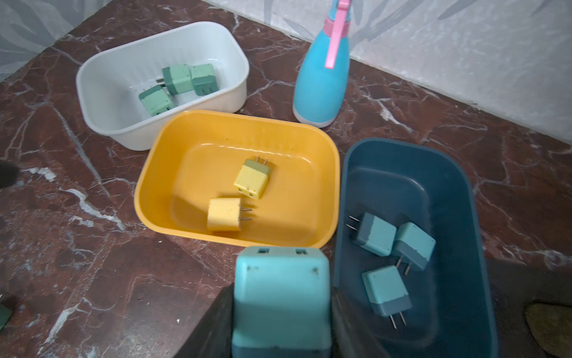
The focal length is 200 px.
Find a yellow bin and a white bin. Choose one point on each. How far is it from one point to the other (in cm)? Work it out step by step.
Yellow bin: at (205, 143), depth ~ 33.3 cm
White bin: at (122, 71), depth ~ 34.9 cm
Difference in the image plane ~ 19.3 cm
Depth difference = 34.9 - 33.3 = 1.6 cm
Straight-line distance = sqrt(difference in the image plane**2 + depth difference**2) = sqrt(19.3**2 + 1.6**2) = 19.4 cm
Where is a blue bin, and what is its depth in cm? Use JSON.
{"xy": [404, 183], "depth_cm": 32.2}
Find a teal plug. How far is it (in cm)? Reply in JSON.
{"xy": [155, 100], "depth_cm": 33.5}
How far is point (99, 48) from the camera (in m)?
0.416
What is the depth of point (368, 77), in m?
0.412
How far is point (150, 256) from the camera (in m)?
0.274
